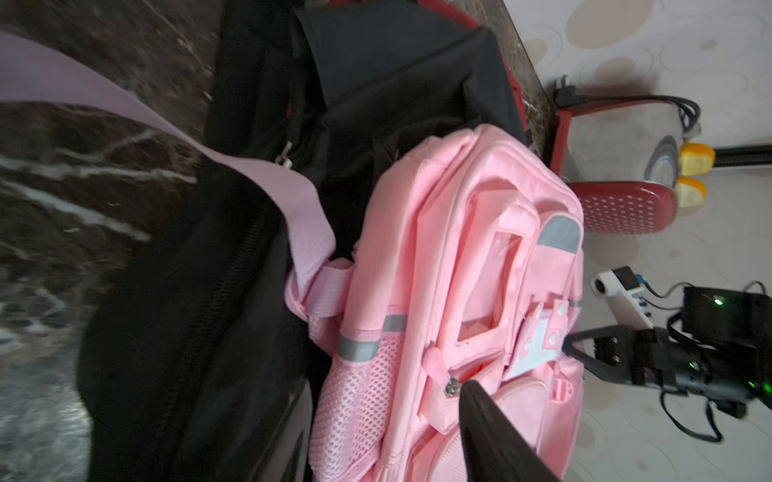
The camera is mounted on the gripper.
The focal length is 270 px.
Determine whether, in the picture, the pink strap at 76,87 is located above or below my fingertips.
In the picture, the pink strap at 76,87 is above the fingertips.

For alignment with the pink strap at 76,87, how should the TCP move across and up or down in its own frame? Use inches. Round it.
The gripper should go 6 inches left and 4 inches up.

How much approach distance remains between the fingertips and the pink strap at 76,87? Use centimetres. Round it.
8 centimetres in the pointing direction.

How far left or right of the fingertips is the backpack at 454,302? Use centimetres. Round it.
That's 5 centimetres right.

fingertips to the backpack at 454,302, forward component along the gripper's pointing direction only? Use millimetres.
Still 76 millimetres.

